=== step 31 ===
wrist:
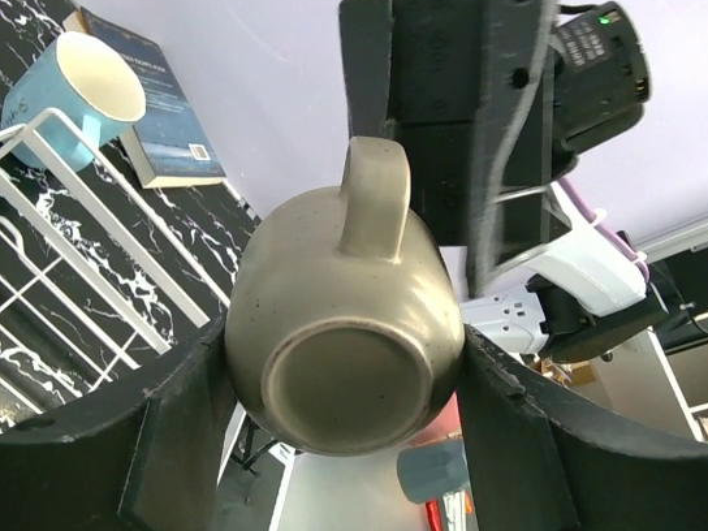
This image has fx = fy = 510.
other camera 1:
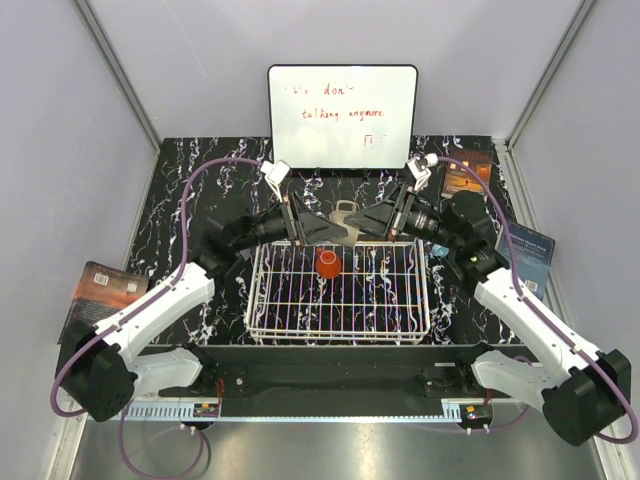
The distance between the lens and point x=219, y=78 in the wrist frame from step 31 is 71.4 cm.
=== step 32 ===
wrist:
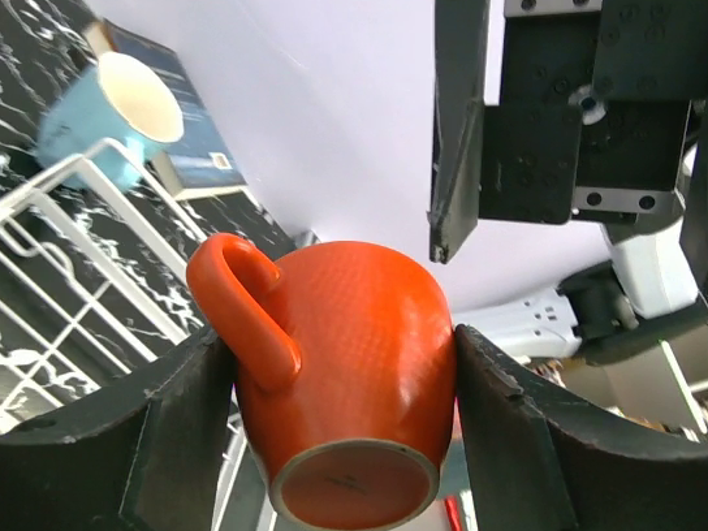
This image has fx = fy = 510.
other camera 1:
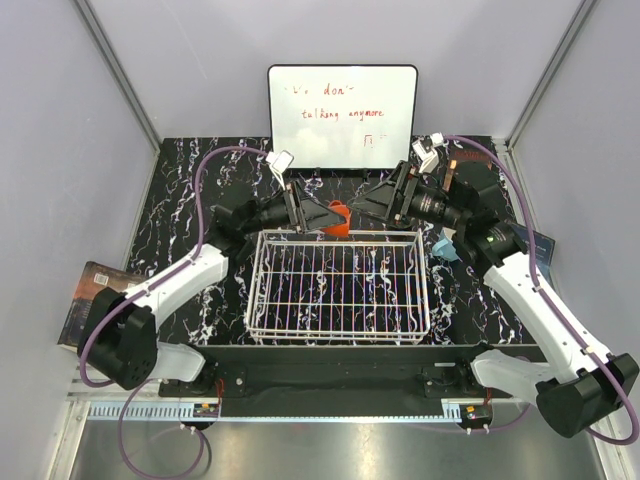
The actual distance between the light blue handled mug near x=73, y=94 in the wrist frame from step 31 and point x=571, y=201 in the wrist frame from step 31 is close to 39.5 cm.
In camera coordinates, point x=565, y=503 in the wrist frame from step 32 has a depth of 7.1 cm.
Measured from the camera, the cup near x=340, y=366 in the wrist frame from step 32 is 10.9 cm away.
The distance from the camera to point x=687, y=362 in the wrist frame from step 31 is 388.5 cm.
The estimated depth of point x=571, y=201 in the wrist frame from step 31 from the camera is 39.3 cm.
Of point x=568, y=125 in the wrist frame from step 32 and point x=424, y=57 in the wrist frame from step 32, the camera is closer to point x=568, y=125 in the wrist frame from step 32.
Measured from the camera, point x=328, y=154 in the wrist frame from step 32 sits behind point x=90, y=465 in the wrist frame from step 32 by 69.9 cm.
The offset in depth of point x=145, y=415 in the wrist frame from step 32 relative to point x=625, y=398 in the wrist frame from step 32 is -96.0 cm.
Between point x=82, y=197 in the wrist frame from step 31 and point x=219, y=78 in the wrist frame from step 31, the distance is 40.9 cm.
